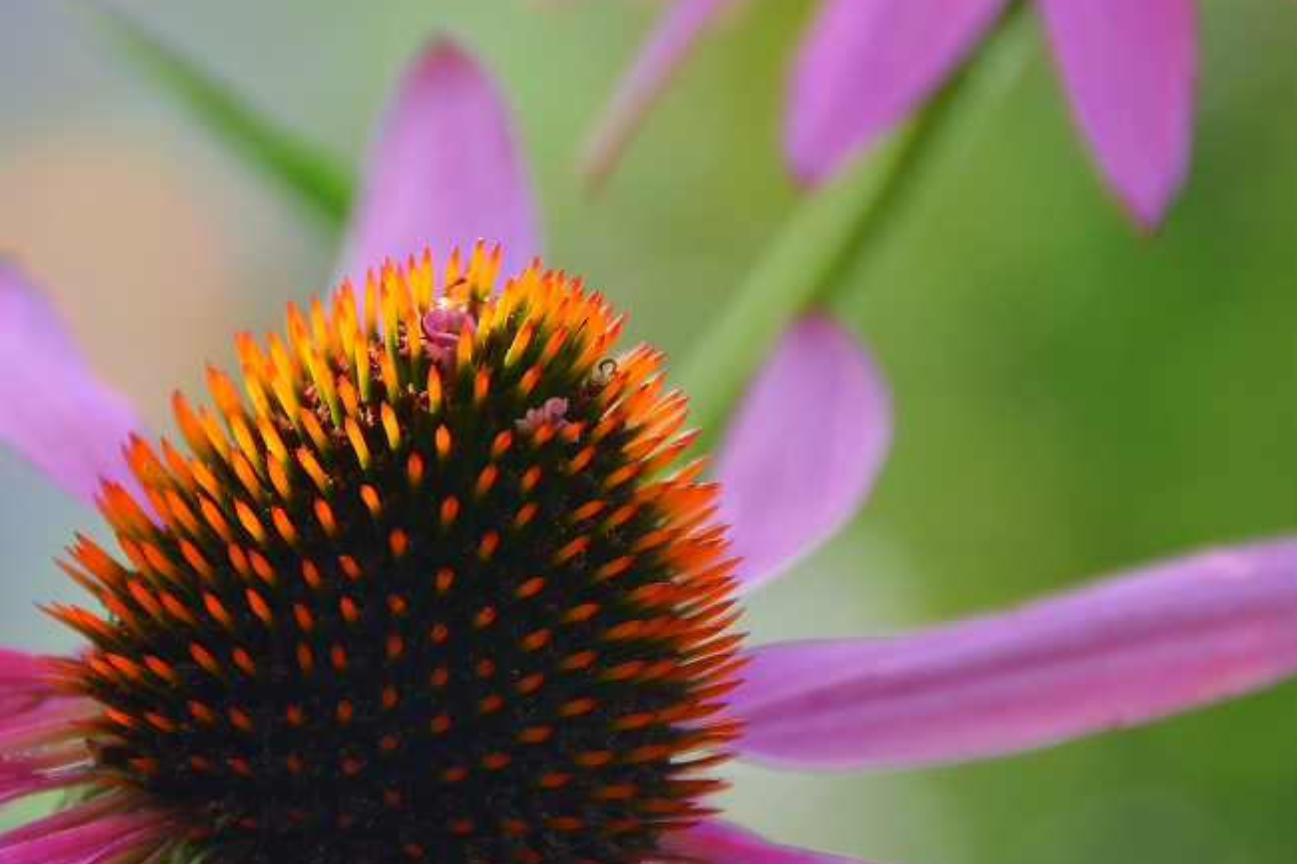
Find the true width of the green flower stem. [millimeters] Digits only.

5

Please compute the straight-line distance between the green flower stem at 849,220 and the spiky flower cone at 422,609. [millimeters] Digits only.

41

